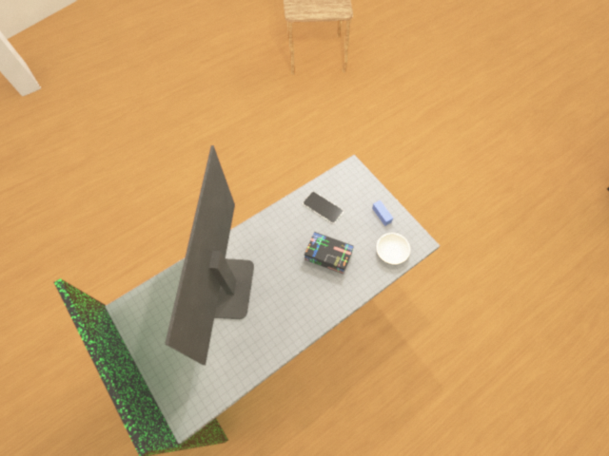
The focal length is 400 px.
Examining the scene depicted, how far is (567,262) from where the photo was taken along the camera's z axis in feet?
7.47

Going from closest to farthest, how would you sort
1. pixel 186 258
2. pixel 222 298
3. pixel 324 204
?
pixel 186 258
pixel 222 298
pixel 324 204

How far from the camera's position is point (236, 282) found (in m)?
1.47

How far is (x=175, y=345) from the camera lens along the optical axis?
985 millimetres

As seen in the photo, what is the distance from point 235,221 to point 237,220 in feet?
0.04

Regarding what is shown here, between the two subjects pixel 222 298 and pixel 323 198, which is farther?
pixel 323 198

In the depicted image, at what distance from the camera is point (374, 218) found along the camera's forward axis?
158.3 centimetres

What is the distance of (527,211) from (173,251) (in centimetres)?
215.8

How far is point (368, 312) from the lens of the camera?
218.4cm

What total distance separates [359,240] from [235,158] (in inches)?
54.66

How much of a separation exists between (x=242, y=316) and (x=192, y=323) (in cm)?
33.0

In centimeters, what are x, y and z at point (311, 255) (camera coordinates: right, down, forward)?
(2.6, 9.8, 145.7)

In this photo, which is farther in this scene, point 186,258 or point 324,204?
point 324,204

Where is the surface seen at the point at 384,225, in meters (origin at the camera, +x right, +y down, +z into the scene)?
(0.315, -0.009, 1.563)

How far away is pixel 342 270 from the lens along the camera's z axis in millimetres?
1453

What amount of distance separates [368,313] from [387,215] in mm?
821

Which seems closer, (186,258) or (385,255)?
(186,258)

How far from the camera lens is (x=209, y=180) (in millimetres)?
1169

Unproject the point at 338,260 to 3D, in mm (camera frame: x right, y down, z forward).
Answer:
(122, 118, 1445)

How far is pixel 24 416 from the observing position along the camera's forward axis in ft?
6.62

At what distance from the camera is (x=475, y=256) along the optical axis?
231.1cm

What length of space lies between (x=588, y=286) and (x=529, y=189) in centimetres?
68.2

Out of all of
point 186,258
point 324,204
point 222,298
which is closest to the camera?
point 186,258
